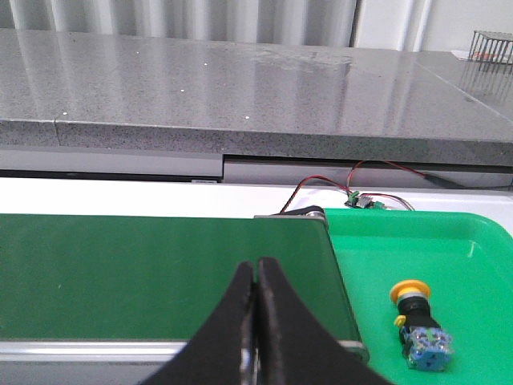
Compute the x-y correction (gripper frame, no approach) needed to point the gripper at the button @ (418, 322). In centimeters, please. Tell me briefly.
It's 14.0 cm right and 16.6 cm down.
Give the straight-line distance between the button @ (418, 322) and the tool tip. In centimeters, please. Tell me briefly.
The button @ (418, 322) is 28.6 cm away.
